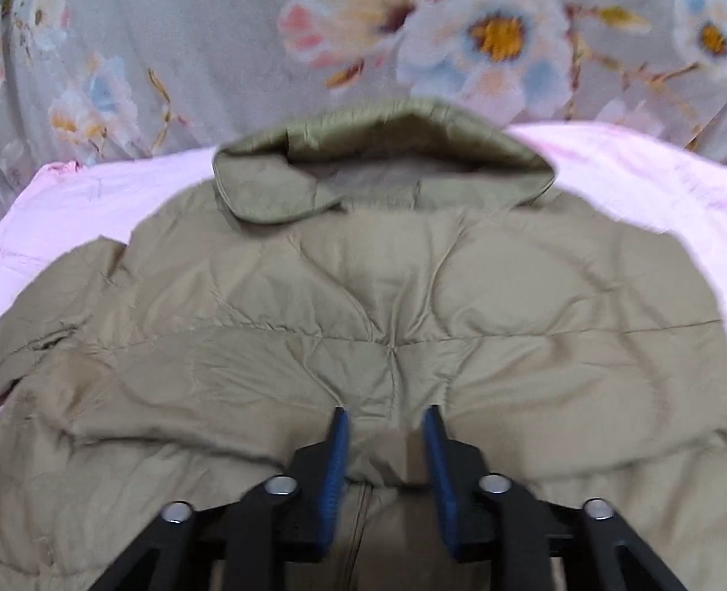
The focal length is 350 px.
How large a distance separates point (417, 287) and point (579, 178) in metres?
0.274

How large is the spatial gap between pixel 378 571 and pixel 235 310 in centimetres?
15.0

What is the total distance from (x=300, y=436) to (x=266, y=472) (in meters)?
0.019

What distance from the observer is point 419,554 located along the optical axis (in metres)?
0.088

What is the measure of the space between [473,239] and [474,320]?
6.2 cm

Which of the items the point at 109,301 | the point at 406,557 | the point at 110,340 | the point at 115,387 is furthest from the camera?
the point at 109,301

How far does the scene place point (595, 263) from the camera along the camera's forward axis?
193mm

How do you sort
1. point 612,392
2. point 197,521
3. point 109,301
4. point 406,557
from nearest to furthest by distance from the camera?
point 197,521
point 406,557
point 612,392
point 109,301

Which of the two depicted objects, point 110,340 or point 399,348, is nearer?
point 399,348

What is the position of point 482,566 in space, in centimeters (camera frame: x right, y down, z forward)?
(3.6, 8.4, 8.0)

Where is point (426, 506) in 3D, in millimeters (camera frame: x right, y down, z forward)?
(21, 71, 102)

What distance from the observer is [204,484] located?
0.362ft

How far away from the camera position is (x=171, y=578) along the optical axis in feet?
0.137

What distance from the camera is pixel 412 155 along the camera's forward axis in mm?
275

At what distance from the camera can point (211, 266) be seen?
0.727 feet

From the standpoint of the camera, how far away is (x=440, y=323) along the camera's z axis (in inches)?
6.60

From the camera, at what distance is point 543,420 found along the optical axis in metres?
0.123

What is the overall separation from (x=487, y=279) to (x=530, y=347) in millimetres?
47

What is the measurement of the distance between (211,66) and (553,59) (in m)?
0.429

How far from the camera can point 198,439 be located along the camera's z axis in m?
0.123

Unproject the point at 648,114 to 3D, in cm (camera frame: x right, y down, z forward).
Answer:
(36.6, -25.6, 30.1)

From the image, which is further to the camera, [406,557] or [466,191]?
[466,191]

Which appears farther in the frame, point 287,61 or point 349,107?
point 287,61
